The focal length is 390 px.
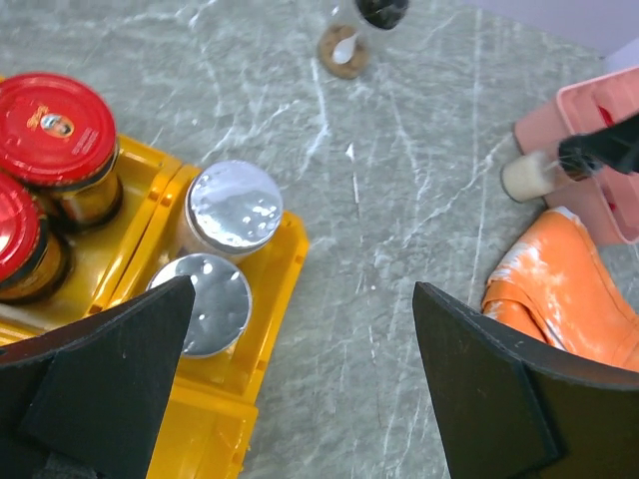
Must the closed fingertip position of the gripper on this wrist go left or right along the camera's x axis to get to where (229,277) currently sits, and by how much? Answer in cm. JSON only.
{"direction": "left", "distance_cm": 4.5}

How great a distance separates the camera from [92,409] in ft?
0.274

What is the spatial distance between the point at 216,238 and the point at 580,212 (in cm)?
54.3

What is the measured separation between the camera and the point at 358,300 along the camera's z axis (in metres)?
0.429

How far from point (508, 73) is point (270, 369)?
23.39 inches

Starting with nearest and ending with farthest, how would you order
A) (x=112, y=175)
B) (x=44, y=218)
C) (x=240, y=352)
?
(x=44, y=218) < (x=112, y=175) < (x=240, y=352)

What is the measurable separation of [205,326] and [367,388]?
0.830 ft

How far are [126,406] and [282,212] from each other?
6.37 inches

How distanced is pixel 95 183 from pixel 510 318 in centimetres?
43.9

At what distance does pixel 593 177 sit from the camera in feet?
1.685

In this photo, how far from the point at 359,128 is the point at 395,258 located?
16.6 centimetres

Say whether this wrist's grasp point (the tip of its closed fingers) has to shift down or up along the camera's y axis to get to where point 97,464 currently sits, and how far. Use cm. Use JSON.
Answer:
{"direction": "down", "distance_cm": 3.3}

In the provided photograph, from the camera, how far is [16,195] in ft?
0.658

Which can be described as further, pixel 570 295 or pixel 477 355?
pixel 570 295

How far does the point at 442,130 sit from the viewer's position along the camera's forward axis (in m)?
0.539

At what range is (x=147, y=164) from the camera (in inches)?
12.77

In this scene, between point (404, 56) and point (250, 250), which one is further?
point (404, 56)

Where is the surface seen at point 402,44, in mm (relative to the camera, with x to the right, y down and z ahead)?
(119, -277, 543)

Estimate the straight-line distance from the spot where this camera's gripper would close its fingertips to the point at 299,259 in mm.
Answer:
177

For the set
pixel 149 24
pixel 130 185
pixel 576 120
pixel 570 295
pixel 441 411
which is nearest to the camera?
pixel 441 411

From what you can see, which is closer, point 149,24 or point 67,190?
point 67,190

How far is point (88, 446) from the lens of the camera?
8.3 centimetres

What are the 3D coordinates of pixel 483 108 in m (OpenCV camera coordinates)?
(0.250, -0.202, 0.586)

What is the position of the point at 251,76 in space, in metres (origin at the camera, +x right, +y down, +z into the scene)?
(-0.074, -0.184, 0.432)

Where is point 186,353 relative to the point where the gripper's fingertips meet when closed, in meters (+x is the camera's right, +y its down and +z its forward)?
(-0.064, 0.041, 0.056)

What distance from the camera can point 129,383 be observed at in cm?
10.0

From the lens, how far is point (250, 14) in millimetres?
449
